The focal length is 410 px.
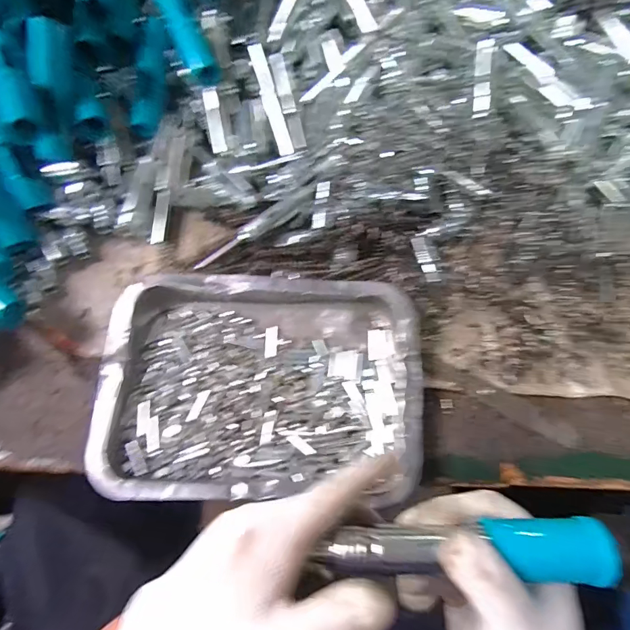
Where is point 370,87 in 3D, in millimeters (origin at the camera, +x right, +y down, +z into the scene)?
(60, -247, 447)

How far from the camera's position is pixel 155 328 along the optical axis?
37.4 centimetres

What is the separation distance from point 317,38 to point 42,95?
0.298 meters

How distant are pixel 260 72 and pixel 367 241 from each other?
0.765 feet

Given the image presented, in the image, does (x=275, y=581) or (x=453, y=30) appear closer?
(x=275, y=581)

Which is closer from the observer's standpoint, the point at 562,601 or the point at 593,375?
the point at 562,601

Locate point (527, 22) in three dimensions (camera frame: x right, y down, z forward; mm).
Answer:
(213, -293, 414)

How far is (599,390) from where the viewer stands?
0.356 metres

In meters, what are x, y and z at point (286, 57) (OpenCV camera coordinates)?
(-0.033, -0.296, 0.474)

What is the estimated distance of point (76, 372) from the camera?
0.378 meters

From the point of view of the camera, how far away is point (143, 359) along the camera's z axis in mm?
364

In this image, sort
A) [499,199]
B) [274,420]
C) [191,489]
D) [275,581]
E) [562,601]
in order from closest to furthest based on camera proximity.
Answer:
[275,581]
[562,601]
[191,489]
[274,420]
[499,199]

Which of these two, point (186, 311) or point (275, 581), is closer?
point (275, 581)

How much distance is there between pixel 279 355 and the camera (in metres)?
0.375

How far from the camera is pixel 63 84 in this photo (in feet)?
1.307

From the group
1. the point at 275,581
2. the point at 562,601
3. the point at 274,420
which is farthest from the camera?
the point at 274,420

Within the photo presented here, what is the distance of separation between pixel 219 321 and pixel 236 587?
22.7 cm

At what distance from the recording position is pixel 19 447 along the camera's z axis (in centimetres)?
34.9

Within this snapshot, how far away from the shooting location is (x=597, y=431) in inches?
13.55

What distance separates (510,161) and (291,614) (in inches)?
17.09

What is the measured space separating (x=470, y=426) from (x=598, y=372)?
0.404 feet

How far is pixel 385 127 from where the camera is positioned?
1.443ft

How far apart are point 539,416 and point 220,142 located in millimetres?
426
